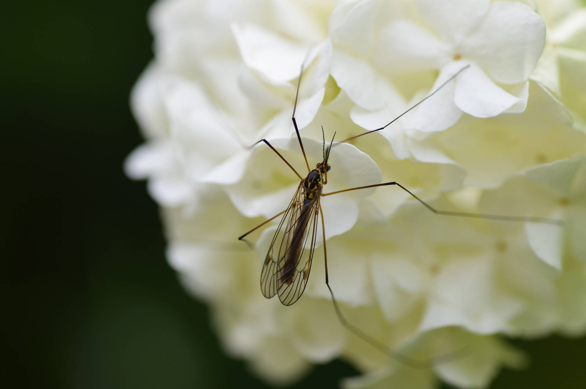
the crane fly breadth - 3.8 centimetres
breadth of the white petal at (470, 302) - 1.0 centimetres
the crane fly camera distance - 8.9 centimetres
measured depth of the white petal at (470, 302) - 8.5 centimetres
